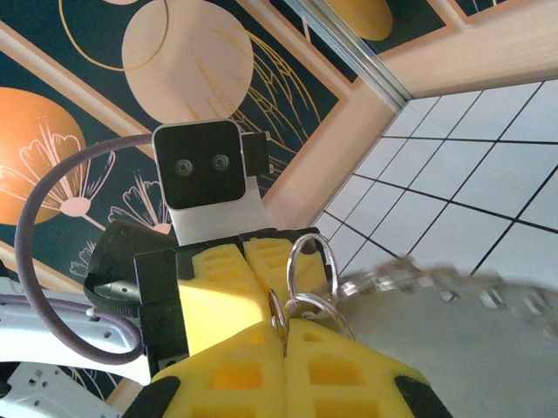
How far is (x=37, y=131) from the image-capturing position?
2.120 ft

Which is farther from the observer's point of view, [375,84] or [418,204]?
[375,84]

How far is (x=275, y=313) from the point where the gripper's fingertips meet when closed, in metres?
0.008

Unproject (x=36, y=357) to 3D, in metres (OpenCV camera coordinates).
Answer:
(-0.205, 0.123, 0.288)

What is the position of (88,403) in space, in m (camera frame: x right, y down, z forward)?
(-0.243, 0.244, 0.435)

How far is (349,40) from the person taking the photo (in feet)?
2.33

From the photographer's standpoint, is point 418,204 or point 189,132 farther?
point 418,204

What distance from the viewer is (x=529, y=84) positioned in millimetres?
464

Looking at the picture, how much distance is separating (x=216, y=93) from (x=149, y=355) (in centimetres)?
62.8

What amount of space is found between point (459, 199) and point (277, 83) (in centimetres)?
45.1

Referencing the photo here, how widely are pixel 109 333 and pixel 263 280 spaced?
0.756ft

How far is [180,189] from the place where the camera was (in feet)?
0.58

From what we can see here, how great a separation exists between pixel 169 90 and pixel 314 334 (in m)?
0.70

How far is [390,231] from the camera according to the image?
1.708ft

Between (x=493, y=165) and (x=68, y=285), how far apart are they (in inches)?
31.59

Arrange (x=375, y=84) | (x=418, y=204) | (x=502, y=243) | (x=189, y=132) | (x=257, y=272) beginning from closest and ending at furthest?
(x=257, y=272) < (x=189, y=132) < (x=502, y=243) < (x=418, y=204) < (x=375, y=84)

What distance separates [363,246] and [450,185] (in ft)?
0.52

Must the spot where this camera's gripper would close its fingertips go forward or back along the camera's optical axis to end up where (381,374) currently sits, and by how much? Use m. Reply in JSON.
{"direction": "back", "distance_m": 0.030}

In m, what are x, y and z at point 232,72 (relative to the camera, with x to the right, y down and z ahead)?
(-0.095, -0.287, 0.703)

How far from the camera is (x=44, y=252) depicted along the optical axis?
697mm

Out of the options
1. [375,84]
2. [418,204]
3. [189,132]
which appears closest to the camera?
[189,132]

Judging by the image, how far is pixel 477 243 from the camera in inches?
15.04

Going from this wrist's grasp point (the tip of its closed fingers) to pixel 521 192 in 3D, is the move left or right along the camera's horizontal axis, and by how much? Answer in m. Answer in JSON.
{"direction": "right", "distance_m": 0.265}

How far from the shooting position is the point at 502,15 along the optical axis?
437mm

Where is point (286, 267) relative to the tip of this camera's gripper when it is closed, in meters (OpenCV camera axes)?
(0.001, -0.015, 0.030)

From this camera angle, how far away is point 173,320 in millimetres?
167

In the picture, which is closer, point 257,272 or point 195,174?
point 257,272
